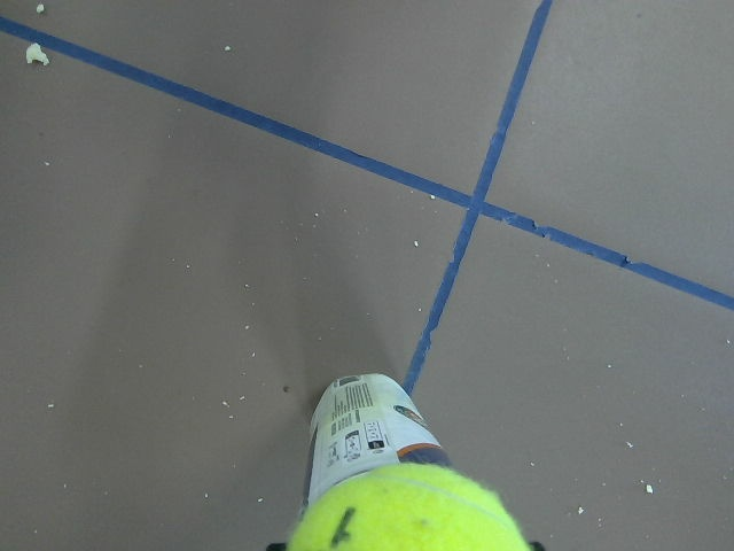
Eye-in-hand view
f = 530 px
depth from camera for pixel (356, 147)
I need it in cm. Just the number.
39.9
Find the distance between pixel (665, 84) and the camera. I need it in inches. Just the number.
16.3
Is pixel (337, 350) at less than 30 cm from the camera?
Nope.
